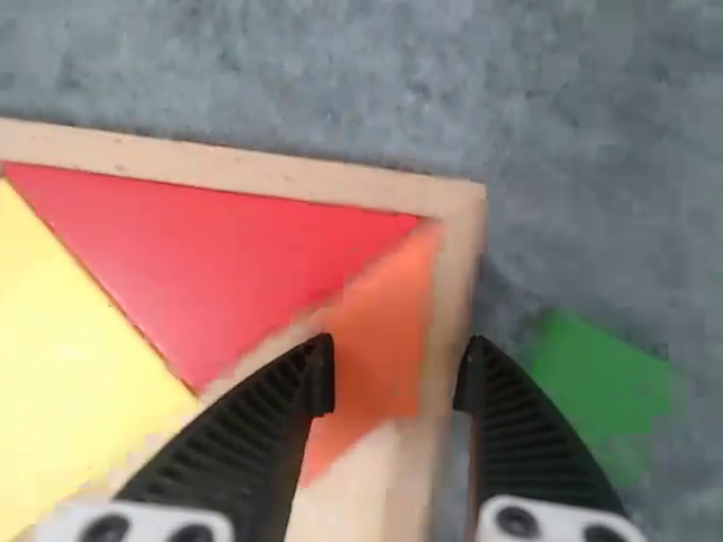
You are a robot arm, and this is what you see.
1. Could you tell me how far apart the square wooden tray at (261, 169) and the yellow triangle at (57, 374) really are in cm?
About 6.9 cm apart.
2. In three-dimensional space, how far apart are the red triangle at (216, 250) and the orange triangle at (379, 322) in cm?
approx 4.3 cm
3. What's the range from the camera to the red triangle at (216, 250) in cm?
Approximately 12.3 cm.
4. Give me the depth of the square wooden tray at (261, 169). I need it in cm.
I'd estimate 12.1 cm.
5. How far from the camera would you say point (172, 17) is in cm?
The camera is 12.3 cm from point (172, 17).
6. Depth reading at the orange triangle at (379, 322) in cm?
Depth: 12.8 cm.
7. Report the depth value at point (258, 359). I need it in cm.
It's roughly 12.6 cm from the lens.
